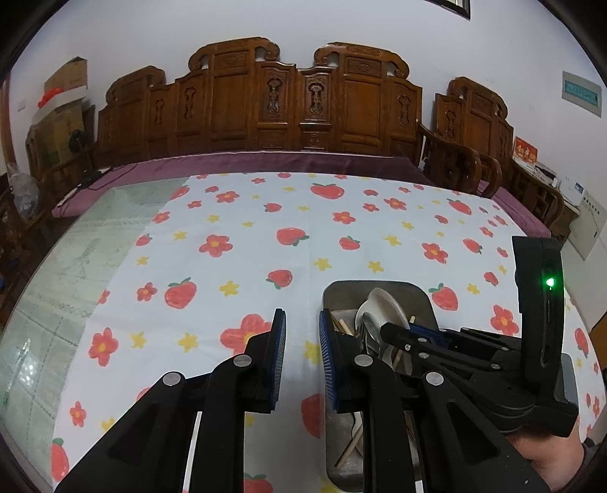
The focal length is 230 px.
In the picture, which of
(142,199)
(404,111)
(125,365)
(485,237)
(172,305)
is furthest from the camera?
(404,111)

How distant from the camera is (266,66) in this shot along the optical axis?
0.913 metres

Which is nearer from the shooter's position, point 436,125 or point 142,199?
point 142,199

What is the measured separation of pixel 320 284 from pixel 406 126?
1194 mm

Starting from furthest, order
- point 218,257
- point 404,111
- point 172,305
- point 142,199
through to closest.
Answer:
point 404,111 > point 142,199 > point 218,257 > point 172,305

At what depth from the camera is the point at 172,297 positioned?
0.284 metres

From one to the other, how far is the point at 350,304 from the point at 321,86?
118.0 cm

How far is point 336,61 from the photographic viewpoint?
35.45 inches

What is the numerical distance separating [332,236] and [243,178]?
1.049ft

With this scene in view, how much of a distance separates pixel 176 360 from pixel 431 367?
0.250 metres

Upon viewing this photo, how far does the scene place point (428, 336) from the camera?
0.554ft

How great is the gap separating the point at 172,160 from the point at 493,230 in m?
1.418

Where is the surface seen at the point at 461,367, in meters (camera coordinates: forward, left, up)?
(0.111, -0.100, -0.070)

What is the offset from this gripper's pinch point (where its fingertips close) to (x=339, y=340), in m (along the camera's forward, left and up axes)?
(-0.034, -0.016, -0.001)

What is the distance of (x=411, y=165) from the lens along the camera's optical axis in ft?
3.444

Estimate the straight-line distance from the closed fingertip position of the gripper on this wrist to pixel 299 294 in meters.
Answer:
0.171

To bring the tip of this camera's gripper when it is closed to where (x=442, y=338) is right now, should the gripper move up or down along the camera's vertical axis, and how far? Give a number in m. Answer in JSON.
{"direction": "down", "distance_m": 0.032}

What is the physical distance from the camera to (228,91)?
97.6 centimetres

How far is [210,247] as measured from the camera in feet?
1.191

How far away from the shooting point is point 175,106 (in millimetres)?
991

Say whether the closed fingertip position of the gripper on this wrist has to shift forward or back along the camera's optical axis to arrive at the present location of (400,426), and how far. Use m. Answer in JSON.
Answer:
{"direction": "back", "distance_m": 0.083}

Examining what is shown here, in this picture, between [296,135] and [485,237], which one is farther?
[296,135]

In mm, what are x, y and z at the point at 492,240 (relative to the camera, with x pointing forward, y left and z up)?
(428, -459, 42)

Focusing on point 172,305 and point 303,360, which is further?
point 172,305

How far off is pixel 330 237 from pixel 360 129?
972 millimetres

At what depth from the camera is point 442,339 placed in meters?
0.160

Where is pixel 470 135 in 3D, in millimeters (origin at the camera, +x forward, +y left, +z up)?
(1026, -1043, 767)
